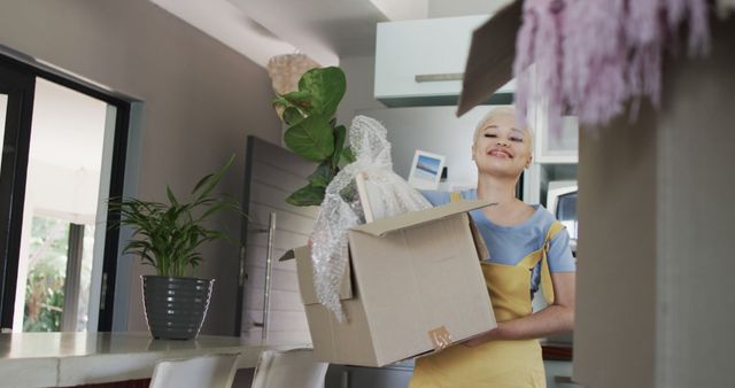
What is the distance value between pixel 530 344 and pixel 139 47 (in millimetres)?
3580

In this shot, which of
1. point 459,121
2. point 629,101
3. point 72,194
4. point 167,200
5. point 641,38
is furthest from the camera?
point 72,194

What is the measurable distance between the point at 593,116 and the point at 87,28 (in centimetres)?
414

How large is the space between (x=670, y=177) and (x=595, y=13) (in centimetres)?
14

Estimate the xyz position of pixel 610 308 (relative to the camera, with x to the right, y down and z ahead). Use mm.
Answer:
(220, 103, 801)

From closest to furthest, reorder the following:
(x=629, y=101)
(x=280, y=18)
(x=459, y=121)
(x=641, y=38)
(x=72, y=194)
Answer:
(x=641, y=38)
(x=629, y=101)
(x=459, y=121)
(x=280, y=18)
(x=72, y=194)

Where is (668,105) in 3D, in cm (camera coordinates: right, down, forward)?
(23, -7, 68)

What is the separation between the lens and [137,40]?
4.79 meters

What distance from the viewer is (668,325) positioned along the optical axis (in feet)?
2.15

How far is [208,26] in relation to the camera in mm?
5309

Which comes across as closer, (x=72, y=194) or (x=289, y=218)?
(x=289, y=218)

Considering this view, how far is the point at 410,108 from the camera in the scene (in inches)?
134

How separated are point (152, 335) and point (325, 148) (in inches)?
41.4

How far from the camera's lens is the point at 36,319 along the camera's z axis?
24.6 feet

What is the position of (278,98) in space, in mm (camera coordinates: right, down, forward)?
(-196, -211, 1953)

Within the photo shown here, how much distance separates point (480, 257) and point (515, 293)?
205 mm

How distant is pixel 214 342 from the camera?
98.8 inches

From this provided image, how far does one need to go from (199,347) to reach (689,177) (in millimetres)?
1747

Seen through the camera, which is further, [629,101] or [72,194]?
[72,194]

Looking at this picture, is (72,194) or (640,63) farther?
(72,194)

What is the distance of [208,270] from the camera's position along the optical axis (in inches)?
212

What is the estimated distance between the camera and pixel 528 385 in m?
1.75

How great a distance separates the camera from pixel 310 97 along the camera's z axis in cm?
184
